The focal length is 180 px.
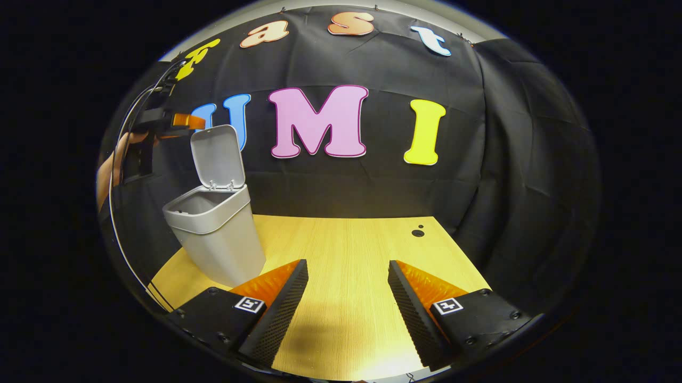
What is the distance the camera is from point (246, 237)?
0.391 m

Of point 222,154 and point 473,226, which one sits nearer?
point 222,154

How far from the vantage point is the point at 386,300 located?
14.36 inches

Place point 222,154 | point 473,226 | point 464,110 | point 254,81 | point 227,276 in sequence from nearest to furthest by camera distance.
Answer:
point 227,276 < point 222,154 < point 254,81 < point 464,110 < point 473,226

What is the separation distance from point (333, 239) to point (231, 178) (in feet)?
1.432

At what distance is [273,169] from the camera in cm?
63.0

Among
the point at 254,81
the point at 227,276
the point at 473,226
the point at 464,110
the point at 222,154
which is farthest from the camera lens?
the point at 473,226

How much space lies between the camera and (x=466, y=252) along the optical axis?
0.741m

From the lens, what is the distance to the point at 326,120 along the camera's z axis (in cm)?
53.7

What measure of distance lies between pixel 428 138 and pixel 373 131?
0.758 feet

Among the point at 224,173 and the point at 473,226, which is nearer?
the point at 224,173

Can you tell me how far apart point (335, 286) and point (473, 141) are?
0.873m

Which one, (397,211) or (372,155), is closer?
(372,155)

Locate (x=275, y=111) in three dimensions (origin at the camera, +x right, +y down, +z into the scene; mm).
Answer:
(-245, -346, 510)

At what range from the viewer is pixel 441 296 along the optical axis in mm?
75

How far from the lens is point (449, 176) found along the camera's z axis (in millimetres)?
667

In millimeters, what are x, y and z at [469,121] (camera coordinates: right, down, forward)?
(564, -384, 534)

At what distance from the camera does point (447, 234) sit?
2.115ft

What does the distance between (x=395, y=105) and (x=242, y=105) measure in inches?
22.82

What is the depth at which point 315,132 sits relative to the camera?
1.825 ft

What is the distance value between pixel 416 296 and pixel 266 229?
0.697m

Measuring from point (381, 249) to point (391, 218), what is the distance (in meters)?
0.246

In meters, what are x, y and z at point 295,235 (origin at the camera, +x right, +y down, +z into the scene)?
(-0.189, 0.177, 0.645)
